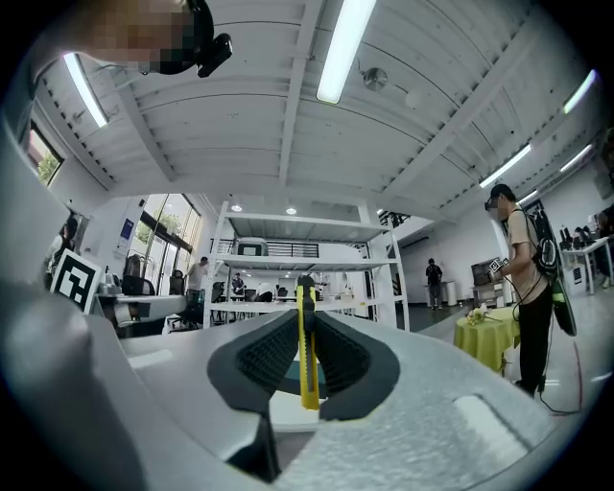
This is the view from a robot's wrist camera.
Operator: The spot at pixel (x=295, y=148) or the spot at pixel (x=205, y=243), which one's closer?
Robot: The spot at pixel (x=205, y=243) and the spot at pixel (x=295, y=148) differ in depth, and the closer of them is the spot at pixel (x=295, y=148).
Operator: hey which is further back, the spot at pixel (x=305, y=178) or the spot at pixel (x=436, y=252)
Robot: When the spot at pixel (x=305, y=178) and the spot at pixel (x=436, y=252) are compared by camera distance, the farther is the spot at pixel (x=436, y=252).
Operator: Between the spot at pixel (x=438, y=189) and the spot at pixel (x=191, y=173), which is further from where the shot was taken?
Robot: Of the spot at pixel (x=191, y=173) and the spot at pixel (x=438, y=189), the one with the larger depth is the spot at pixel (x=438, y=189).
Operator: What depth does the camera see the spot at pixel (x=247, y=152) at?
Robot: Along the camera's viewing axis, the spot at pixel (x=247, y=152) is 1.65 metres out.
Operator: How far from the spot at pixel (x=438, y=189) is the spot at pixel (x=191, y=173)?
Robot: In the real scene, the spot at pixel (x=191, y=173) and the spot at pixel (x=438, y=189) are separated by 4.48 metres, point to point.
